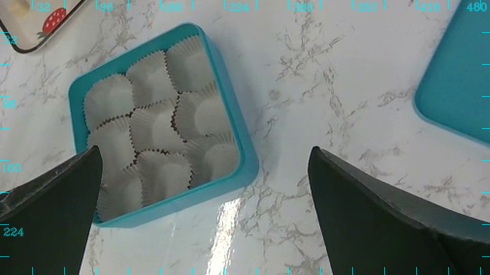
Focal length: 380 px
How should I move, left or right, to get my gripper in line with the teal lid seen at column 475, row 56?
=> Right.
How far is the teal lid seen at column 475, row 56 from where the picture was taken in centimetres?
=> Around 35.5 cm.
